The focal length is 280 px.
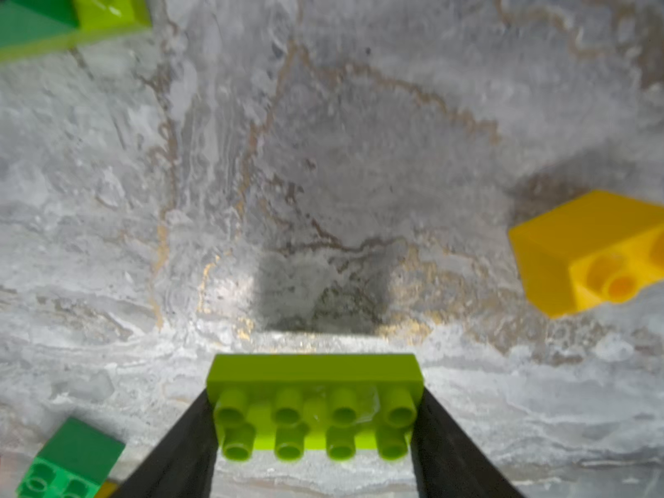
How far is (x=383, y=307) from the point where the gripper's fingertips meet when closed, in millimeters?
43

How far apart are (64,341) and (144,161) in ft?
0.301

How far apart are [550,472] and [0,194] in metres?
0.278

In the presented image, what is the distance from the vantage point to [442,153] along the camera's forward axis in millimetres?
97

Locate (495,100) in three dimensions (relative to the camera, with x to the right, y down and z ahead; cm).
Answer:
(5.2, -4.5, 9.2)

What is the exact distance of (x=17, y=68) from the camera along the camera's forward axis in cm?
8.4

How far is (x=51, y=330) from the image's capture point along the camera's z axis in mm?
119

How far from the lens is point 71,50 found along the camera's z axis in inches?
3.26

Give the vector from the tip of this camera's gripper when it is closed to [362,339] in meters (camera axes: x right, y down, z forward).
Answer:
(0.018, -0.012, 0.028)

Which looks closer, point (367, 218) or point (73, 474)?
point (367, 218)

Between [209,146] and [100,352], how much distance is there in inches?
4.13

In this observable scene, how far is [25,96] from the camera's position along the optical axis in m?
0.087

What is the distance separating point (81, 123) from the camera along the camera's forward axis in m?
0.090

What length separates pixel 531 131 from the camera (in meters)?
0.096

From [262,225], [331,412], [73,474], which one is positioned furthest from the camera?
[73,474]

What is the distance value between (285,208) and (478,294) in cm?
8.4

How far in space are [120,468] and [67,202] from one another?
0.467 ft

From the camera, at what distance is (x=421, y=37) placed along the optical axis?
0.085 metres

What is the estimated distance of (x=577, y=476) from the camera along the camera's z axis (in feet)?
0.515

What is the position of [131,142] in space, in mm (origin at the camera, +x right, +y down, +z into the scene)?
(-70, -35, 93)

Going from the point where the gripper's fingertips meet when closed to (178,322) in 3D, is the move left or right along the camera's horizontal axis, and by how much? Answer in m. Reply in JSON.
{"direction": "left", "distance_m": 0.063}

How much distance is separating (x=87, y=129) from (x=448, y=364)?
6.53 inches

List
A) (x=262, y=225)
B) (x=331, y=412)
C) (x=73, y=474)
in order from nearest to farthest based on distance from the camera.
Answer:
(x=331, y=412) → (x=262, y=225) → (x=73, y=474)

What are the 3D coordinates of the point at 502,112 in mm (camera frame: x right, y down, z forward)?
(55, -42, 93)

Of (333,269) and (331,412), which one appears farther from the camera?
(333,269)

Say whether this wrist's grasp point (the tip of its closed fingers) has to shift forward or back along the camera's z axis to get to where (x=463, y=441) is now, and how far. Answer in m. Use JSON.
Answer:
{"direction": "back", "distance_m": 0.025}

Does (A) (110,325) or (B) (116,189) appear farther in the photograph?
(A) (110,325)
